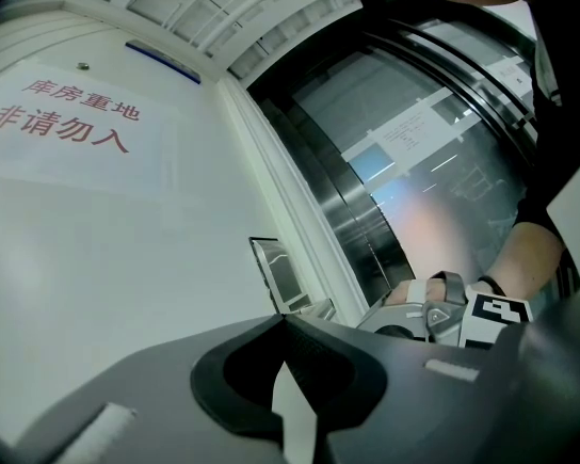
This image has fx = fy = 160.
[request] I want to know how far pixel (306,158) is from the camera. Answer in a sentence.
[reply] From where the picture was taken, pixel (306,158) is about 64.7 cm away.
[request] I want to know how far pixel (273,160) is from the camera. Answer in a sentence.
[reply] From where the picture was taken, pixel (273,160) is about 39.4 cm away.
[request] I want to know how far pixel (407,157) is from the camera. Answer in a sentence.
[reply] From where the picture was taken, pixel (407,157) is about 55.2 cm away.
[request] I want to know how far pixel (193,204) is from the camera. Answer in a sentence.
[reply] From where the picture was taken, pixel (193,204) is about 17.4 cm away.
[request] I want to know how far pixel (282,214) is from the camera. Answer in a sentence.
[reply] From where the picture was taken, pixel (282,214) is about 31.4 cm away.
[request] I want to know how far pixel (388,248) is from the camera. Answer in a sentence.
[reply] From where the picture was taken, pixel (388,248) is about 57.3 cm away.
